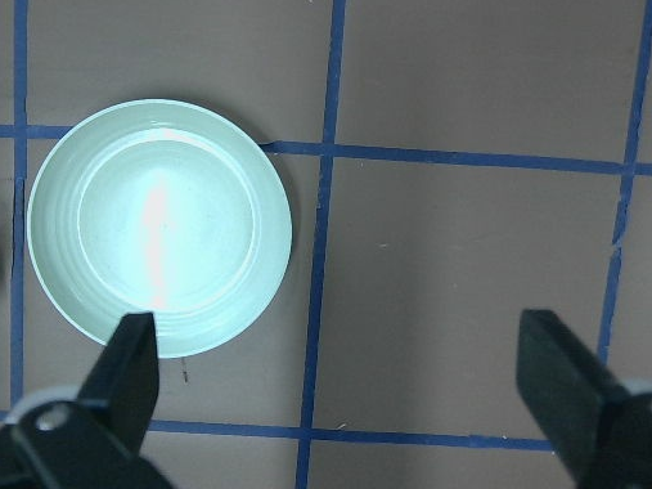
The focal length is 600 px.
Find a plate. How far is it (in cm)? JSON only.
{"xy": [158, 206], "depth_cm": 47.1}
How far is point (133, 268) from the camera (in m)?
0.48
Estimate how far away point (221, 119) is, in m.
0.44
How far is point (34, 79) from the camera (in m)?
0.46
